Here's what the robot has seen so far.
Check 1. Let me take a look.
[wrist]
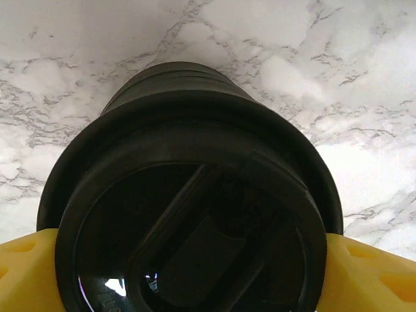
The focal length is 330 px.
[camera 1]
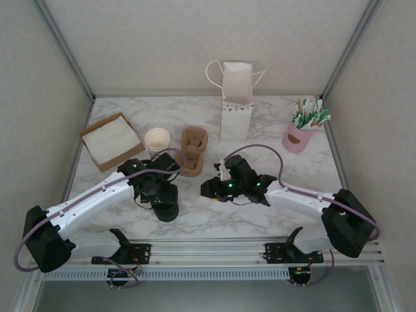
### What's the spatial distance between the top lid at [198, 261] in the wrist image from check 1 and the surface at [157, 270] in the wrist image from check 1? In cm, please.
1.0cm

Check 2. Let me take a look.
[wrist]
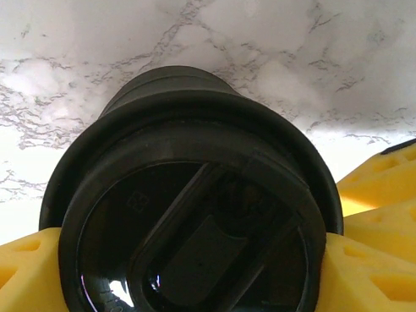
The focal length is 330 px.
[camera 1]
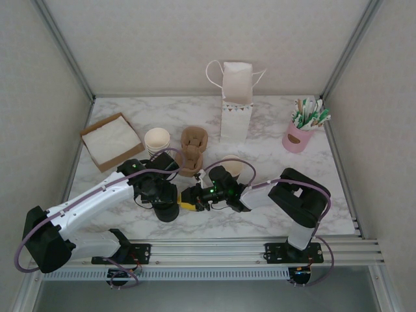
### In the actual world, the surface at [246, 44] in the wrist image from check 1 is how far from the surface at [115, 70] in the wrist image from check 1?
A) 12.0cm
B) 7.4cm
B)

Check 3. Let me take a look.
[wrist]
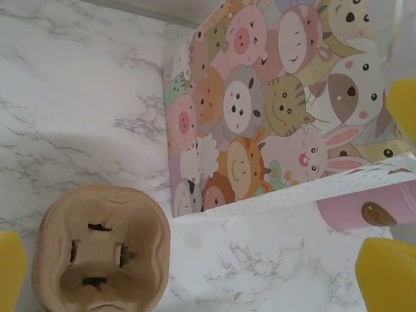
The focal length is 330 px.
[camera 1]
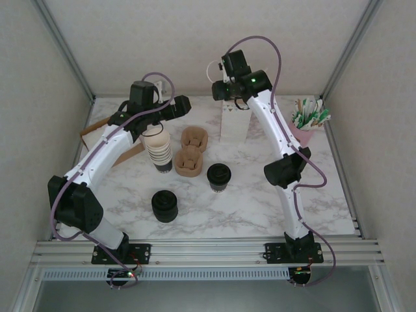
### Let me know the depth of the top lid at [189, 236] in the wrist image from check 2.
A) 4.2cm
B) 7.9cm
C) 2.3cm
B)

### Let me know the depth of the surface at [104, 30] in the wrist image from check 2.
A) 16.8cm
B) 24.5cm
A)

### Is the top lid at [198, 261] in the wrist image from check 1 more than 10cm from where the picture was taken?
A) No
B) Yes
A)

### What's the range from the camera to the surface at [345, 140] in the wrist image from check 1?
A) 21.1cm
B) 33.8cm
A)

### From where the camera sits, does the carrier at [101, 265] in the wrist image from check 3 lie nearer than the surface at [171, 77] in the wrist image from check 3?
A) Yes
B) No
A)

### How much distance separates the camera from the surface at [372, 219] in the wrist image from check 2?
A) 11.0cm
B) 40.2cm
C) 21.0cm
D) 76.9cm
A)

